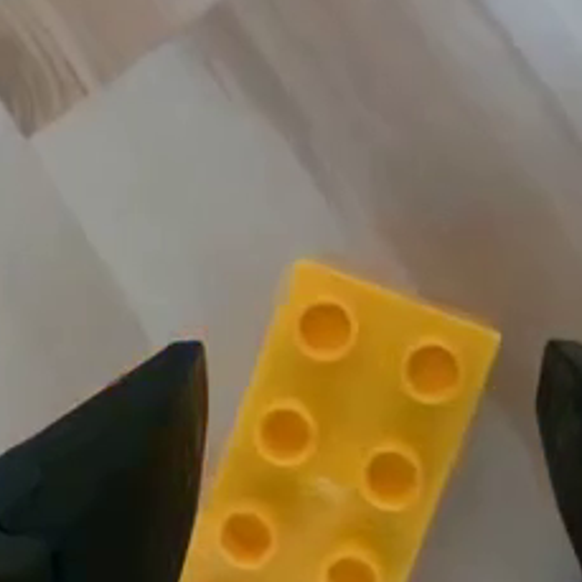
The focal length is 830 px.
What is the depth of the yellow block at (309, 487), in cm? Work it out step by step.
Real size ~ 3.0 cm
Opposite edges: (224, 456), (427, 530)
Size in pixels = sqrt((427 - 224)**2 + (530 - 456)**2) = 216 px
Distance = focal length * real size / size in pixels = 830 * 3.0 / 216 = 11.5 cm
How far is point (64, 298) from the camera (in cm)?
14.6
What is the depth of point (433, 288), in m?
0.14
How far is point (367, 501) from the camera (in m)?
0.11
